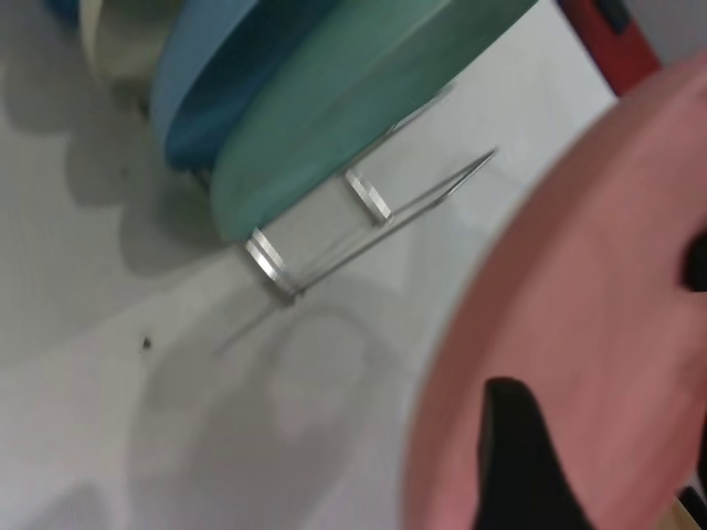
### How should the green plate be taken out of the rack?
grip its rim and lift straight up

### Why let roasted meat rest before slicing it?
Resting helps the meat keep more of its juices when it is cut.

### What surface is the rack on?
It is on a plain white or light grey surface.

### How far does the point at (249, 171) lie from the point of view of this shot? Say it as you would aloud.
twenty-three centimetres

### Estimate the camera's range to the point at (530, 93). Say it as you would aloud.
fifty-four centimetres

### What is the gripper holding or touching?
a pink plate or shallow dish

